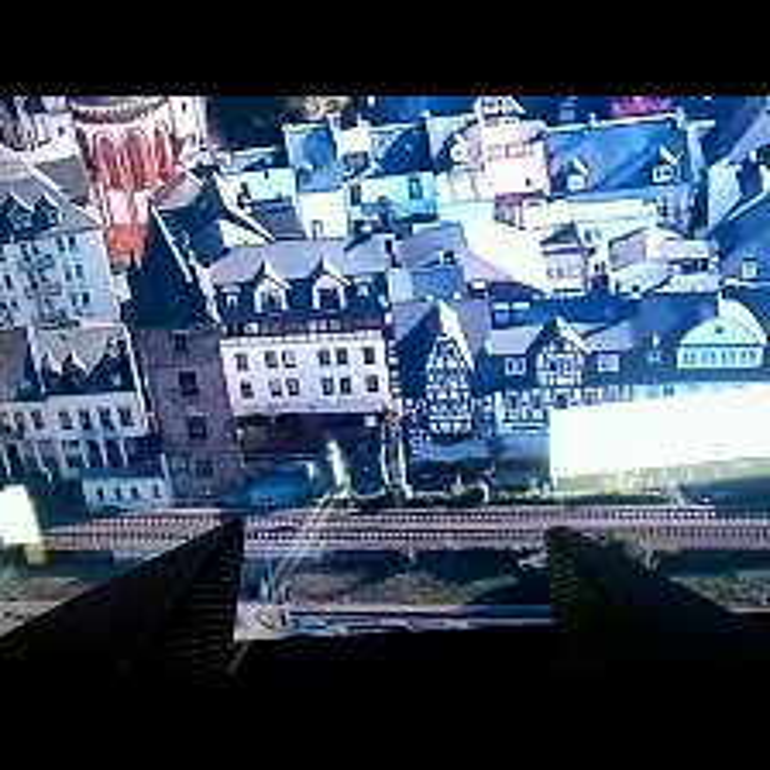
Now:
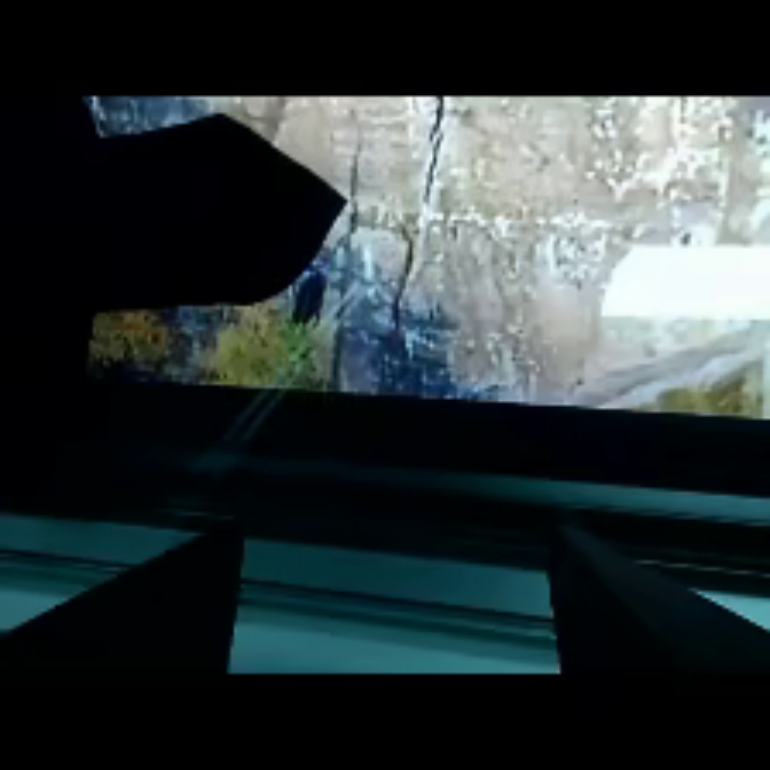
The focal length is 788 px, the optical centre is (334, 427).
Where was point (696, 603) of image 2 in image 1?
on the gripper
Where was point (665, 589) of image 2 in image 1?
on the gripper
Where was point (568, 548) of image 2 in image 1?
on the gripper
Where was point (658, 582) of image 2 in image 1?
on the gripper
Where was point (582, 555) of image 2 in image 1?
on the gripper
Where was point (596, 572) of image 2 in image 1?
on the gripper
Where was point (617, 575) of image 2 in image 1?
on the gripper
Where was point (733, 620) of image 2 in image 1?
on the gripper
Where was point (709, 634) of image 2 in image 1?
on the gripper
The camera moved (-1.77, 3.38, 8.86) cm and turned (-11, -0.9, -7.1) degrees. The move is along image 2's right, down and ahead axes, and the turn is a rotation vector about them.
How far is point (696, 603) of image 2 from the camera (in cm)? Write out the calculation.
In image 1: it moves with the camera, so can't triangulate
Estimated depth ≈ 12.1 cm
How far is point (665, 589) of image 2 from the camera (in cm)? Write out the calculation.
In image 1: it moves with the camera, so can't triangulate
Estimated depth ≈ 12.7 cm
